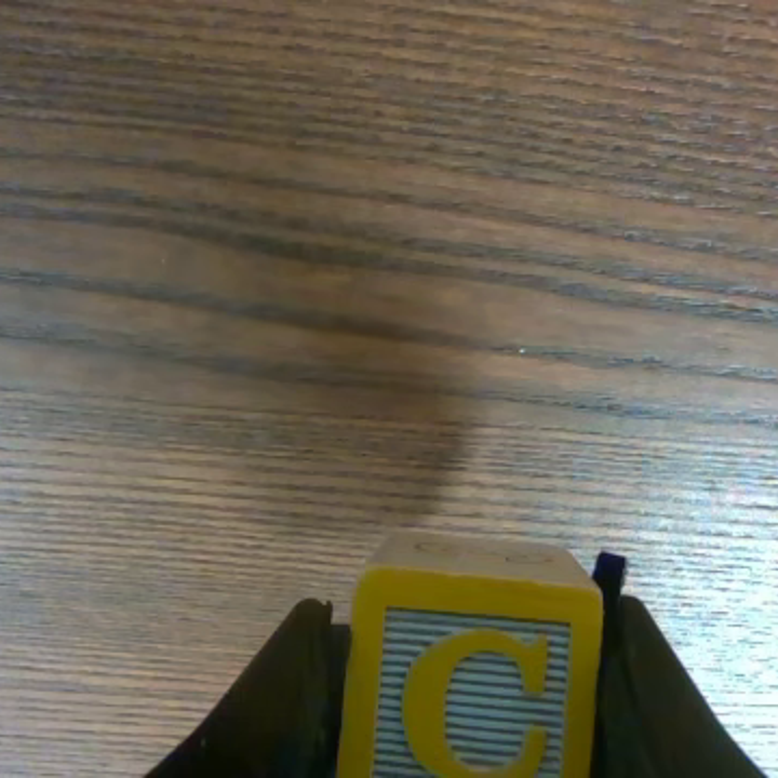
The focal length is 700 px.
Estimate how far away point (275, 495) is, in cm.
12.9
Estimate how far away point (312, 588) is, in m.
0.135
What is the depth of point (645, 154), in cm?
11.3
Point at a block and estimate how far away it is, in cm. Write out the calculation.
Location: (470, 692)
Edge pixels: (350, 652), (595, 673)
Size in pixels = sqrt((595 - 350)^2 + (673 - 652)^2) = 246 px
Real size ≈ 2.7 cm
Depth = focal length * real size / size in pixels = 700 * 2.7 / 246 = 7.7 cm
